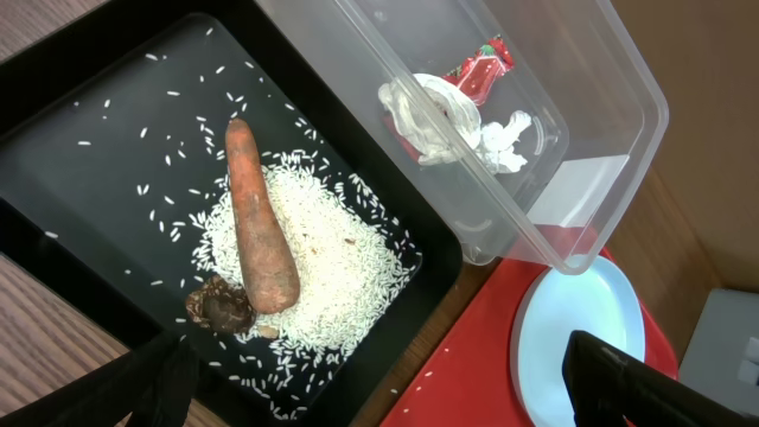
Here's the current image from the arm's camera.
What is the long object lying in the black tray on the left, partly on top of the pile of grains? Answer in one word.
Carrot

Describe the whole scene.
A black tray on a wood-grain surface holds a pile of white grains, an orange vegetable and a dark brown lump. Next to it is a clear plastic container with crumpled white pieces and a red wrapper inside. A white plate rests on a red surface, and dark gripper fingers show at the bottom edge.

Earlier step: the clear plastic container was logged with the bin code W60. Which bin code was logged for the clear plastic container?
The clear plastic container was logged with the bin code W60.

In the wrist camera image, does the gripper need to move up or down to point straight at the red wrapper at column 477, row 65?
up

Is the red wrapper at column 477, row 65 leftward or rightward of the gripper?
right

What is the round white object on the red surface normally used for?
Serving food

